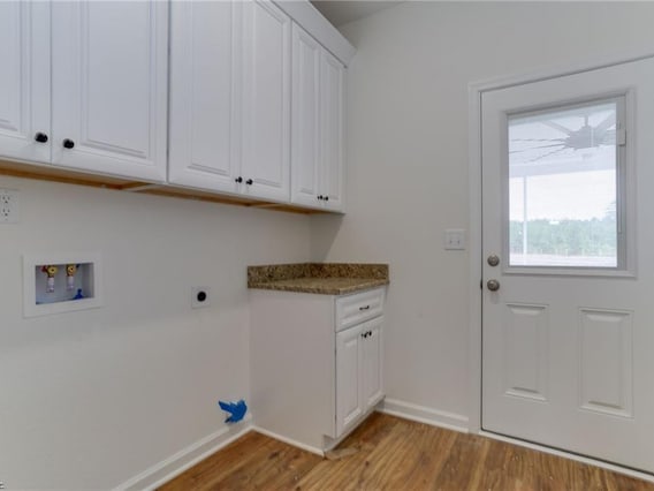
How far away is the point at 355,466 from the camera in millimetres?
1803

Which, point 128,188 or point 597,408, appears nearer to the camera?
point 128,188

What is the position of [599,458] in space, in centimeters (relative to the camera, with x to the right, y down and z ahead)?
(140, 109, 181)

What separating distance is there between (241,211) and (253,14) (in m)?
1.02

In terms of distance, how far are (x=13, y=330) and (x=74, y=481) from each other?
65 cm

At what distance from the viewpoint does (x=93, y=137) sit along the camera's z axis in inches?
46.4

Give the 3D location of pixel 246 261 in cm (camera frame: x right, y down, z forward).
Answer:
(-49, 9, 217)

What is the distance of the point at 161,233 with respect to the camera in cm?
170

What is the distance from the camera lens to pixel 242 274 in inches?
84.1

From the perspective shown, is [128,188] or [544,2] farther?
[544,2]

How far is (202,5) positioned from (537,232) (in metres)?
1.99

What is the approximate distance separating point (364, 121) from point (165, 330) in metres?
1.82

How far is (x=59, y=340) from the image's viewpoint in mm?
1353

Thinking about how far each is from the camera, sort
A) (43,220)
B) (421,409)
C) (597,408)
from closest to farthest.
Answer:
1. (43,220)
2. (597,408)
3. (421,409)

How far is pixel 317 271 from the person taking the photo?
2.69 meters

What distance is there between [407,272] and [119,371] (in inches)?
65.9

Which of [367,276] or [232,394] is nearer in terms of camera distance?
[232,394]

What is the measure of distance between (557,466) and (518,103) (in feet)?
6.31

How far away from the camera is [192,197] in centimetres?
184

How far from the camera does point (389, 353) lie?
2404mm

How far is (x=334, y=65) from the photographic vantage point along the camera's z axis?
2.42m

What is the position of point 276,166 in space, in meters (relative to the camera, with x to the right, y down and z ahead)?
(-0.27, -0.43, 1.93)

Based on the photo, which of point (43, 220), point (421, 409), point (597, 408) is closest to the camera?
point (43, 220)
